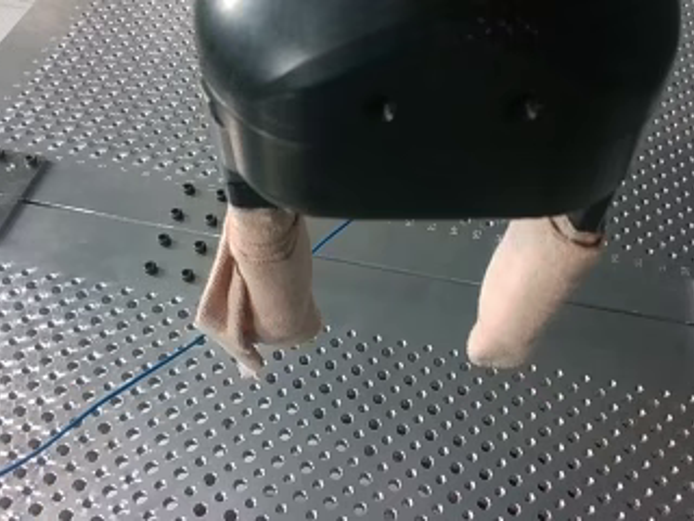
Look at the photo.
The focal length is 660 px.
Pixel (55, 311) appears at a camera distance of 507 mm.
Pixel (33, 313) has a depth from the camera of 505 mm.
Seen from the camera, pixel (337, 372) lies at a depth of 486 mm.
